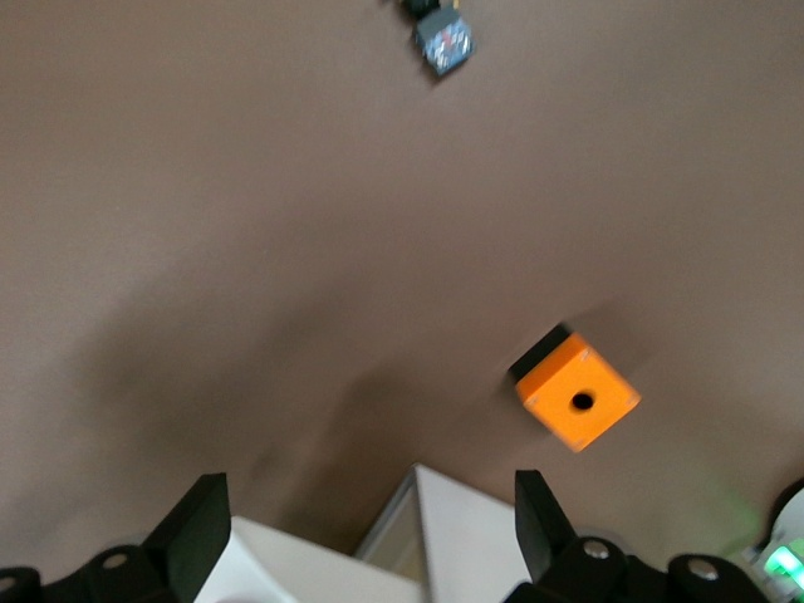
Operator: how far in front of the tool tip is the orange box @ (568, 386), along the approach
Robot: ~25.5 centimetres
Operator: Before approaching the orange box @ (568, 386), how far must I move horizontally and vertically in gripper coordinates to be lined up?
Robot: Right by 15.6 centimetres, down by 4.2 centimetres
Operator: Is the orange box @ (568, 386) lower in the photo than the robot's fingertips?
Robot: No
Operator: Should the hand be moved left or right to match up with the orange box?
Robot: Right
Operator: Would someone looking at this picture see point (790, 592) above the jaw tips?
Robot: No
